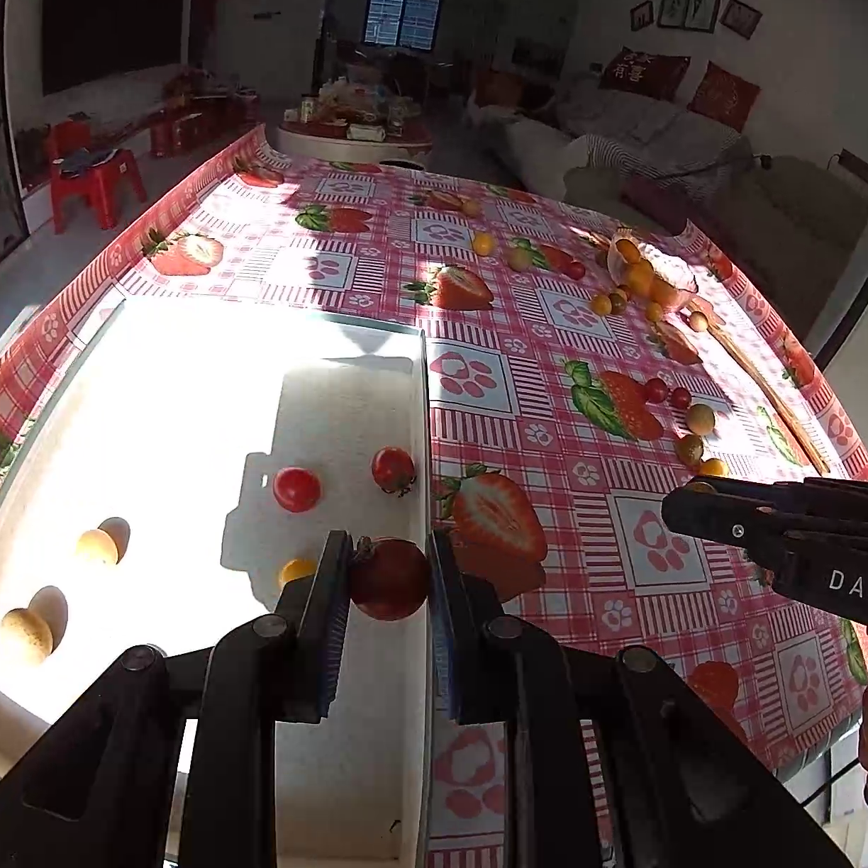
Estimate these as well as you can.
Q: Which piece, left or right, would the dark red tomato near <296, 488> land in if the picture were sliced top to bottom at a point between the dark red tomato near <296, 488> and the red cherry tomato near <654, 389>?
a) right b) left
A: b) left
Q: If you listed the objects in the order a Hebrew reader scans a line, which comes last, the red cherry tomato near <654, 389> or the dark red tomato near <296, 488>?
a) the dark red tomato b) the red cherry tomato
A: a) the dark red tomato
